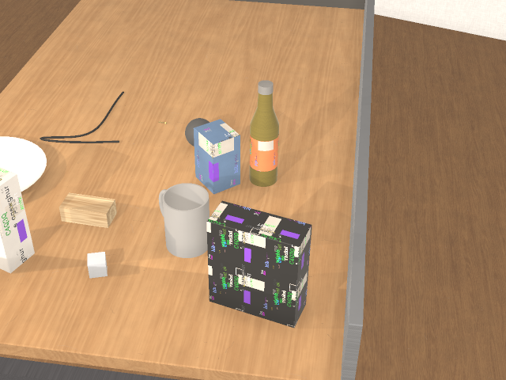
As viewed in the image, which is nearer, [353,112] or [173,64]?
[353,112]

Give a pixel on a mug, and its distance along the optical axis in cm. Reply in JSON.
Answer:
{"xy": [185, 223], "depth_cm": 132.3}

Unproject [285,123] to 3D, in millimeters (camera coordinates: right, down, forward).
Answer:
(77, -159, 1760)

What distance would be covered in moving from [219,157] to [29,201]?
1.324 feet

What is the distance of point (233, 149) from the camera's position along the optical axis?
1.497 metres

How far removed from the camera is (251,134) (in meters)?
1.494

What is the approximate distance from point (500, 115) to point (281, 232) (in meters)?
2.651

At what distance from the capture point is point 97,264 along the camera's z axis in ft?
4.302

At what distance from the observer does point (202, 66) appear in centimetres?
199.4

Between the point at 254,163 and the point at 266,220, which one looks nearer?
the point at 266,220

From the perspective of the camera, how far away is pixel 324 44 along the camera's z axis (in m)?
2.109

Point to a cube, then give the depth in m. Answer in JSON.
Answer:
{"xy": [96, 264], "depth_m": 1.311}

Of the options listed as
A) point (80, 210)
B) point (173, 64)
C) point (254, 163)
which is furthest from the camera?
point (173, 64)

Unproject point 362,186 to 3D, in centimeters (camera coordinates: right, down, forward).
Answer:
(19.6, -0.6, 130.5)

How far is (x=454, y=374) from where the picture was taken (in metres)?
2.260

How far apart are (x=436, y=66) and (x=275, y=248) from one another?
118.86 inches

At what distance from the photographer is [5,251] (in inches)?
51.25

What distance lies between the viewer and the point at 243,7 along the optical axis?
7.601 feet

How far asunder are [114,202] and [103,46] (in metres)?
0.780
